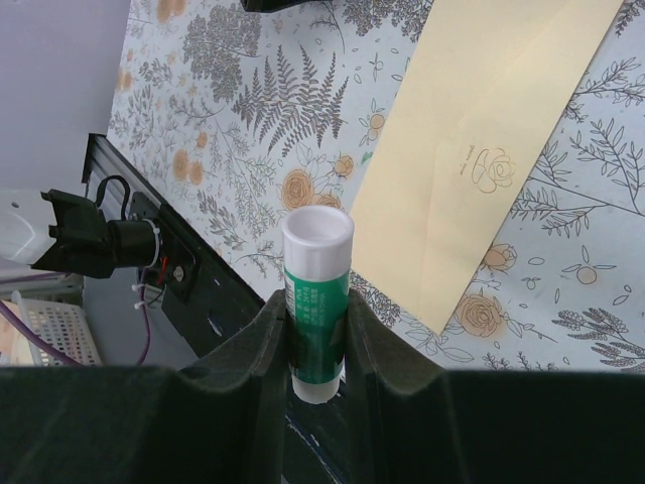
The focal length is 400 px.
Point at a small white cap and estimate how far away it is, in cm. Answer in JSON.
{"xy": [312, 393], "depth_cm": 13.5}
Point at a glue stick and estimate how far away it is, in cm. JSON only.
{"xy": [316, 231], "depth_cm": 10.4}
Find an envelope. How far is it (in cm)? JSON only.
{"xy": [496, 70], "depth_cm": 23.7}
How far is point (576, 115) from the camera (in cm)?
21.2
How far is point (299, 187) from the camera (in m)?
0.35
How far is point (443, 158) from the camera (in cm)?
26.1
